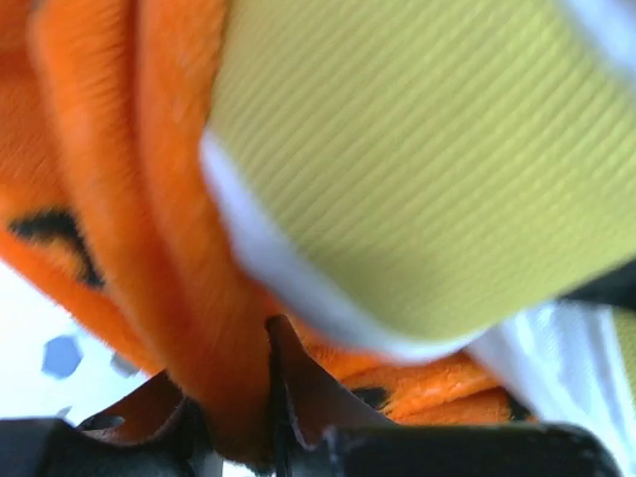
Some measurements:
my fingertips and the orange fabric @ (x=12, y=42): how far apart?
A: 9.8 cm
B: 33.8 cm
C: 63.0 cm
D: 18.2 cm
A: 9.8 cm
